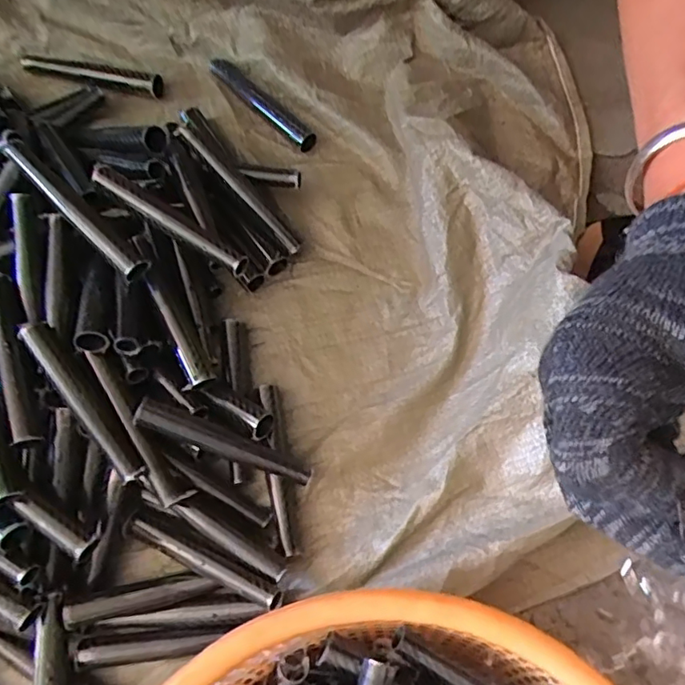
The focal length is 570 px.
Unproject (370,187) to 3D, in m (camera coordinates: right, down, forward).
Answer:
(0.030, -0.158, 0.586)

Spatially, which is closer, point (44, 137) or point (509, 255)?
point (509, 255)

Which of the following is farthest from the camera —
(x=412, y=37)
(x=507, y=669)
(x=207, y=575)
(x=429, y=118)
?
(x=412, y=37)

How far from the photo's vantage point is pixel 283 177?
1.827ft

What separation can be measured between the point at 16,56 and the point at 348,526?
58.5cm

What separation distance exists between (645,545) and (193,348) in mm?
392

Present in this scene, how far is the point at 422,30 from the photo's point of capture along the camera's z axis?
1.915 feet

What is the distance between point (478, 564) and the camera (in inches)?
16.43

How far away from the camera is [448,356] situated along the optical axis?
0.508m

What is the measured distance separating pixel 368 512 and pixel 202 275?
26.6 cm

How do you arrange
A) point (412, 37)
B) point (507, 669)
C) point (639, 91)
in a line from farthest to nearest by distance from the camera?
point (412, 37)
point (507, 669)
point (639, 91)

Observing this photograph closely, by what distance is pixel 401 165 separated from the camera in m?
0.576

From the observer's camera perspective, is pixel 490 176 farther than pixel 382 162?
No

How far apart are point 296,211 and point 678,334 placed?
45.0cm

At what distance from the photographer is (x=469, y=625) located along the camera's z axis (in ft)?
1.175

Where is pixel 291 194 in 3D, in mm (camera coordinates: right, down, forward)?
(-48, -145, 568)

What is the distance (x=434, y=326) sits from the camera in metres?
0.529

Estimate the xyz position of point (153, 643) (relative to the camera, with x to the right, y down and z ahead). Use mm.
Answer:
(-152, 244, 467)

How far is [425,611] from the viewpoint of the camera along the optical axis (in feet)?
1.190

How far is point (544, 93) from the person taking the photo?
0.576m

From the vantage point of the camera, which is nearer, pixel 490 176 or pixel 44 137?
pixel 490 176

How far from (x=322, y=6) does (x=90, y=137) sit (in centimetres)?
25.5

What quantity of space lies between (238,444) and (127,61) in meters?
0.450
